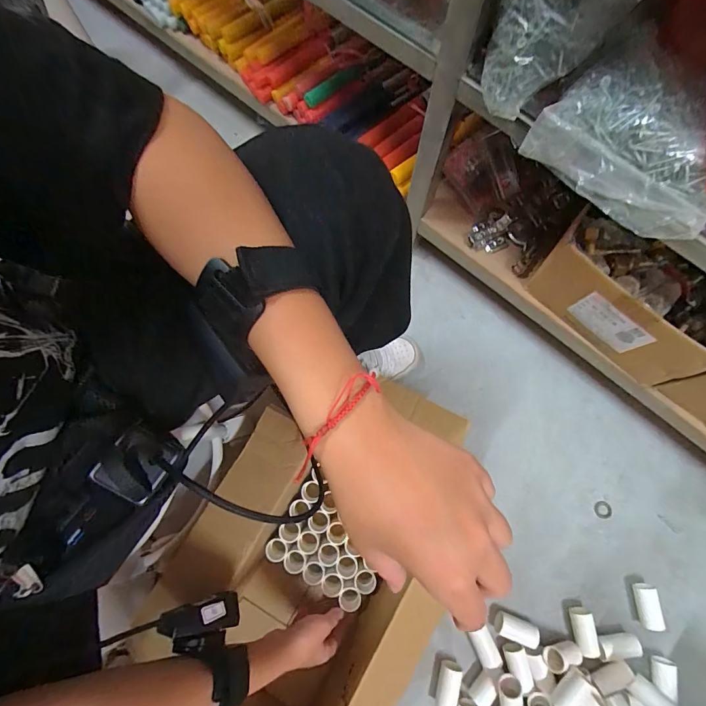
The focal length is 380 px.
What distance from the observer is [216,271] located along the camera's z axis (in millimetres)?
182

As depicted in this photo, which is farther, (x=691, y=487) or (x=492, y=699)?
(x=691, y=487)

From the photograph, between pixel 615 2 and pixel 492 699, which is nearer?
pixel 615 2

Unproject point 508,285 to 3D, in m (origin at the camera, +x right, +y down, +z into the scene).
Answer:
(0.234, -0.099, 0.570)

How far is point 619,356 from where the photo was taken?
0.504 meters

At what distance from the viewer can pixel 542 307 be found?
21.79 inches

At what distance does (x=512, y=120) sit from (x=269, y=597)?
655mm

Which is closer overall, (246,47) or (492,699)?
(492,699)

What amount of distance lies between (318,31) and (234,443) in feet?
2.137

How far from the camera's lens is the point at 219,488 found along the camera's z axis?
0.470 meters

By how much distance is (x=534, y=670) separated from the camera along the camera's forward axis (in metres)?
0.504

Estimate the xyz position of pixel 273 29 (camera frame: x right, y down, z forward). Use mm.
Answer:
(-124, -509, 620)

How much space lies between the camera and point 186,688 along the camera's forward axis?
0.299 metres

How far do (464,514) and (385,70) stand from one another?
65.5cm

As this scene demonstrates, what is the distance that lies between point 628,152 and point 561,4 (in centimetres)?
12.1

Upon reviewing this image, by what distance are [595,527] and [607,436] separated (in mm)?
142

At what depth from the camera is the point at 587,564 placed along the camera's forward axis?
562 millimetres

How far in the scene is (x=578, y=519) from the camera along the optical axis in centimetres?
57.8

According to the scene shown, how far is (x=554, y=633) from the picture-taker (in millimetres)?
533

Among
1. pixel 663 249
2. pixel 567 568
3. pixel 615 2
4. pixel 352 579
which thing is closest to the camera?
pixel 615 2

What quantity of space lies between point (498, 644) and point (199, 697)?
1.395 ft

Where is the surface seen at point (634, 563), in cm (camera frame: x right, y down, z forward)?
(42.3, 31.7, 55.7)

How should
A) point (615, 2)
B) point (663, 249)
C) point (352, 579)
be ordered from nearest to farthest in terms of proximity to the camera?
1. point (615, 2)
2. point (663, 249)
3. point (352, 579)
